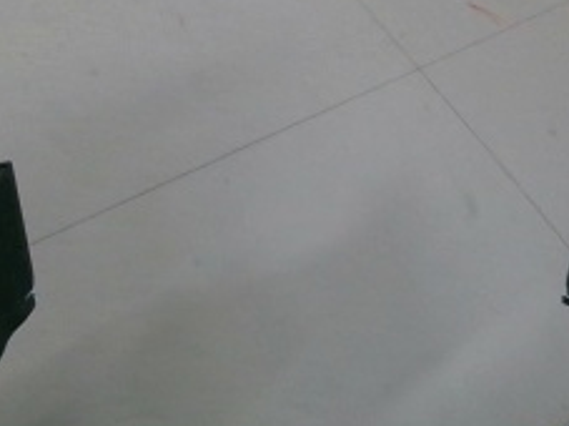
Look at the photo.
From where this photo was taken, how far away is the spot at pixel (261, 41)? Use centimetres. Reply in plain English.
The range from the camera to the spot at pixel (261, 41) is 17.4cm.

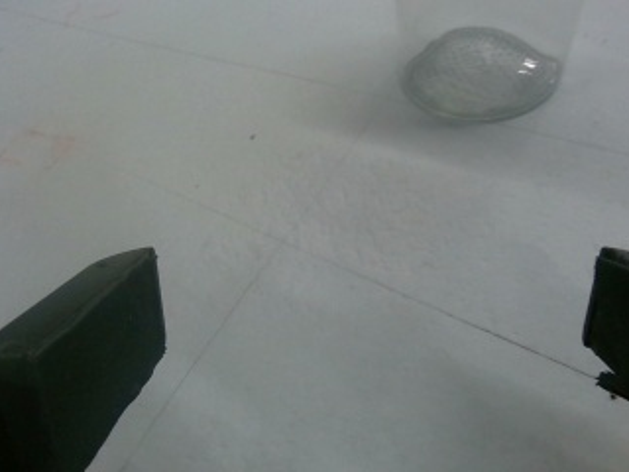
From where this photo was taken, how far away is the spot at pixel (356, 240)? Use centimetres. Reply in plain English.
The range from the camera to the spot at pixel (356, 240) is 16.8cm.

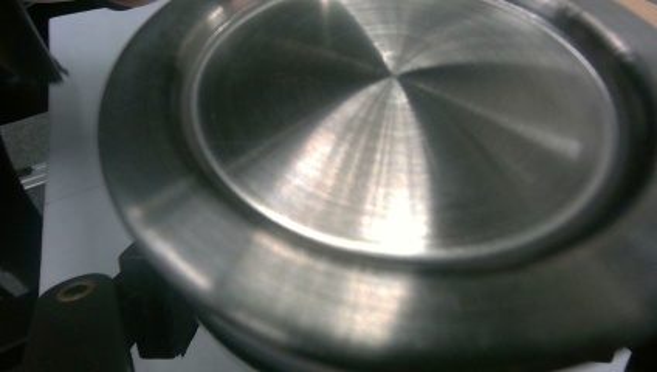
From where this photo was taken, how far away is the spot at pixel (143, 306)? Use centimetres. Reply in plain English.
The range from the camera to the spot at pixel (143, 306) is 6.6cm.

